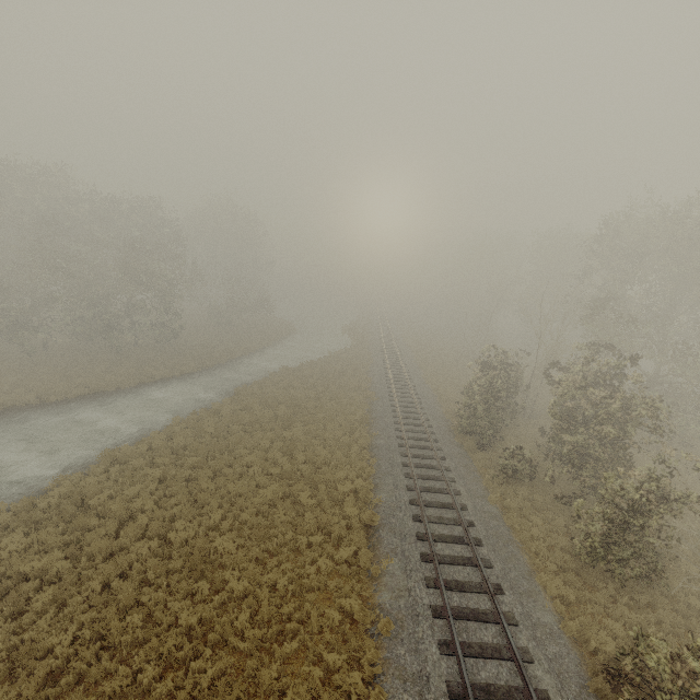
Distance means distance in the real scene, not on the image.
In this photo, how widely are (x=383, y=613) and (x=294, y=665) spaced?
9.11ft

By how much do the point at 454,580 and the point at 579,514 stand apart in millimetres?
4906

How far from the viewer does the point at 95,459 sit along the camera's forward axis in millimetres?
16938

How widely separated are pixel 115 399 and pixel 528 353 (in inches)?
1151

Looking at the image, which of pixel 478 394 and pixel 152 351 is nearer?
pixel 478 394

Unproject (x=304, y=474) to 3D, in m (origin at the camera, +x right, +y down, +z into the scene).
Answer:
(-2.25, 6.16, 17.36)

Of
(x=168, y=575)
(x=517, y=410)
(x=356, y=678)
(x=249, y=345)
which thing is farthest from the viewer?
(x=249, y=345)

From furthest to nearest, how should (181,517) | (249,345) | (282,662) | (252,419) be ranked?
1. (249,345)
2. (252,419)
3. (181,517)
4. (282,662)

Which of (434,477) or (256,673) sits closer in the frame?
(256,673)

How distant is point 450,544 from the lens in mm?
13062

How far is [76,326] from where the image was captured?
3244cm

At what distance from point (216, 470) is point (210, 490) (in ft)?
5.79

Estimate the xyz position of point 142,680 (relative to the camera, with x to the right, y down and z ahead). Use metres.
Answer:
(-5.07, 8.09, 8.55)

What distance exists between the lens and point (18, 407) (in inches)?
875

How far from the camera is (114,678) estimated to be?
818 centimetres

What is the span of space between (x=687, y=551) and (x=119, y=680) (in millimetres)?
20106

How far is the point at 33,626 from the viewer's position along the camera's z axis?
9.64m

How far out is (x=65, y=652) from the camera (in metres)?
8.95

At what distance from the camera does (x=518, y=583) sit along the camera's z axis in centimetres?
1182

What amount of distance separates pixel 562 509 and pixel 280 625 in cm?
1344

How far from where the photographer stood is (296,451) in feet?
63.5

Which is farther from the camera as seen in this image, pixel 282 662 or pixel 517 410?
pixel 517 410

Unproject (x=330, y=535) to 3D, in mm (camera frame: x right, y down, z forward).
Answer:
(-760, 7358, 13891)
